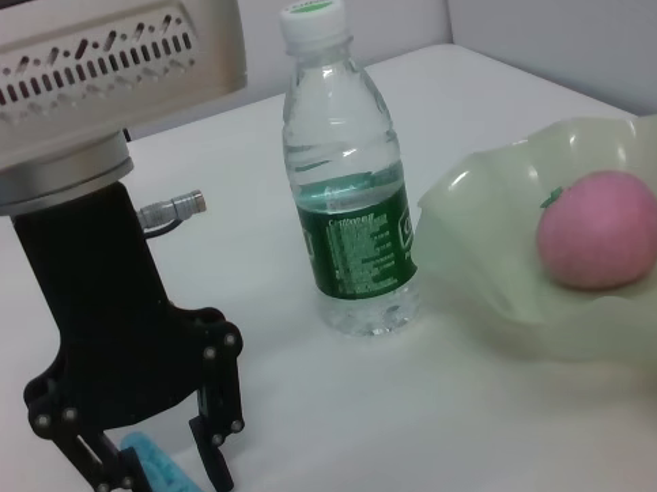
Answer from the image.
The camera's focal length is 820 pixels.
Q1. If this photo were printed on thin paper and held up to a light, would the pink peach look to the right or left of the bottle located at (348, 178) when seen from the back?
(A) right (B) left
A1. B

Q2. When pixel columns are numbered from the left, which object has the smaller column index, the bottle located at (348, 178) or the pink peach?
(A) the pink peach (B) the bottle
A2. B

